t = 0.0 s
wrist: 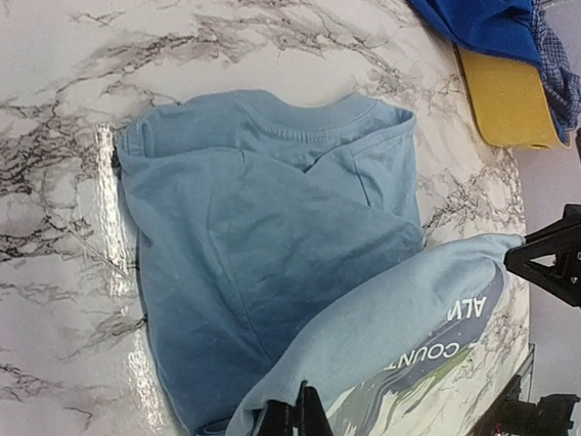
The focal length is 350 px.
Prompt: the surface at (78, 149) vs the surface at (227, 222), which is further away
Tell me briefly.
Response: The surface at (227, 222), I'd say.

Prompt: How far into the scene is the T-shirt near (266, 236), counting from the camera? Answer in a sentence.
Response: Its depth is about 21.7 cm.

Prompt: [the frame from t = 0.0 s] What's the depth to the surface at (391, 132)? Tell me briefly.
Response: 29.5 cm.

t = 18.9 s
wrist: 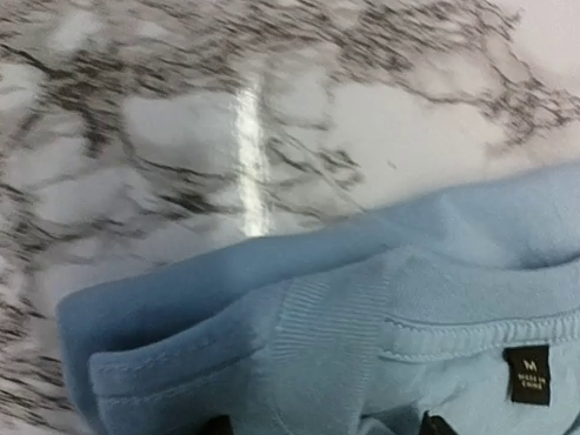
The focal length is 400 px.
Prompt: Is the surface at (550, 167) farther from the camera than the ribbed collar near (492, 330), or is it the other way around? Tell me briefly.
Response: Probably the surface at (550, 167).

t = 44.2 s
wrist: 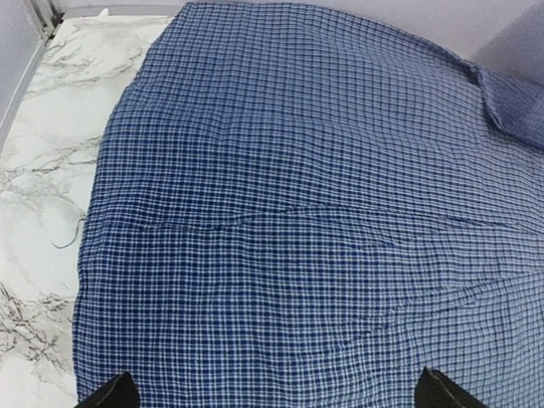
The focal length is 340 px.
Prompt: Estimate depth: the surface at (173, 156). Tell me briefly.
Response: Estimated at 27.7 cm.

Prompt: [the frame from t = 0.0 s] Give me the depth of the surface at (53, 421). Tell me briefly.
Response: About 13.7 cm.

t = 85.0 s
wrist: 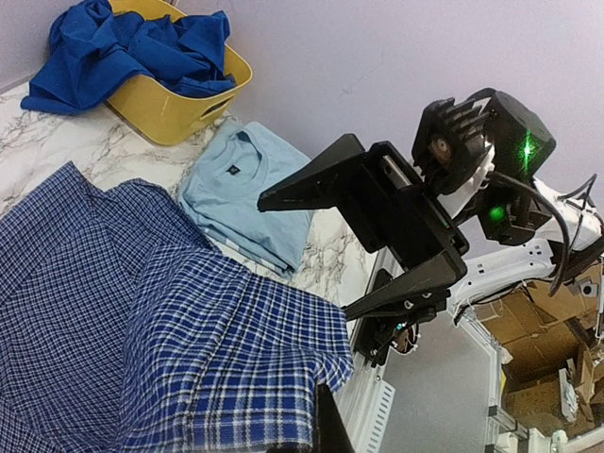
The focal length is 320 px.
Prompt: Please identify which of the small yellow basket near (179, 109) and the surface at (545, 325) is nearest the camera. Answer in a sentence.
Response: That's the small yellow basket near (179, 109).

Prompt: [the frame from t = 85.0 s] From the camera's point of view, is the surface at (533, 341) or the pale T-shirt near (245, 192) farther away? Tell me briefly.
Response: The surface at (533, 341), by depth.

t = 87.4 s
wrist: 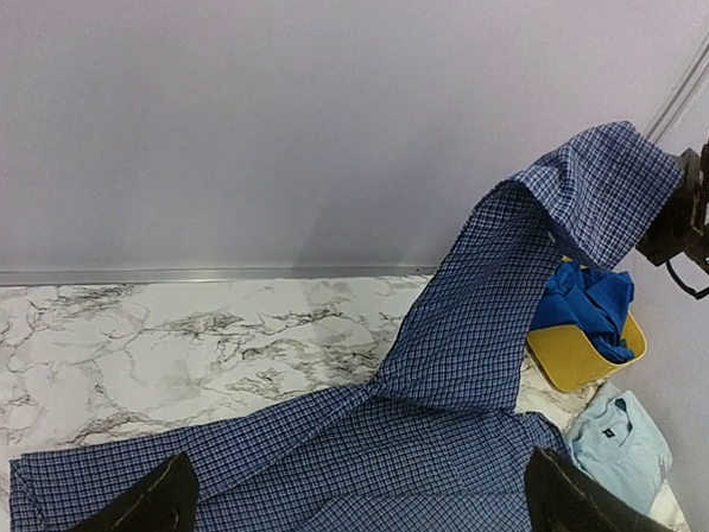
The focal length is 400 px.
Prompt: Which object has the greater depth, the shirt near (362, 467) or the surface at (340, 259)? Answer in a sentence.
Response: It would be the surface at (340, 259).

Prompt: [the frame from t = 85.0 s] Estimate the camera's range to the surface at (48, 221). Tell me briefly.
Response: Approximately 28.9 cm.

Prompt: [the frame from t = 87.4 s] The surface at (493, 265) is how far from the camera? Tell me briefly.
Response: About 34.6 cm.

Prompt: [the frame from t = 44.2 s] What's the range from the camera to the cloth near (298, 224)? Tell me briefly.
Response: Roughly 27.2 cm from the viewpoint.

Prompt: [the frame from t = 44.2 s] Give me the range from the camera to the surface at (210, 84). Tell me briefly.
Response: Somewhere near 31.0 cm.

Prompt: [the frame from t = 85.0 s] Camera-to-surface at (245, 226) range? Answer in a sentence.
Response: The depth is 45.7 cm.

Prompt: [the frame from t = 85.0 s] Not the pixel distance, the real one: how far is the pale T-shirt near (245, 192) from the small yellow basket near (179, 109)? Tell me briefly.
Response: Straight line: 16.8 cm.

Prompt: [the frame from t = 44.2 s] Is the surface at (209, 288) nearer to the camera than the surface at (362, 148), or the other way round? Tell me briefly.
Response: the surface at (209, 288)

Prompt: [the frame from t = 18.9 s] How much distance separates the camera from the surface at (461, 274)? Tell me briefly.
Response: 10.9 cm from the camera.

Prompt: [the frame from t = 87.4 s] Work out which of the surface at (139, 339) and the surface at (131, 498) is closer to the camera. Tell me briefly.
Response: The surface at (131, 498), I think.

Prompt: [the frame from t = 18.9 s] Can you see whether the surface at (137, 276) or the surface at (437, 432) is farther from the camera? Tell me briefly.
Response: The surface at (137, 276), I'd say.

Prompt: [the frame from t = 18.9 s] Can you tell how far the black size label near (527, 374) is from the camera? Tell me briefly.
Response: Approximately 11.1 cm.

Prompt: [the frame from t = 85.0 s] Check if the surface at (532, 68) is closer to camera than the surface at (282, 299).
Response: no

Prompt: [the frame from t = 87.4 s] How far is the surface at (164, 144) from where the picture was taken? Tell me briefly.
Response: Maybe 39.0 cm.

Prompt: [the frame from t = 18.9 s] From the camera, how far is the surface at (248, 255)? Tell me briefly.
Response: Maybe 10.3 cm.

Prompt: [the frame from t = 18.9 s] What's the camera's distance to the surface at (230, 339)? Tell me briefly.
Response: 9.3 cm or so.

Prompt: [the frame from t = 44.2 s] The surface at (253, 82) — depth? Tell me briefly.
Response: Close to 31.8 cm.

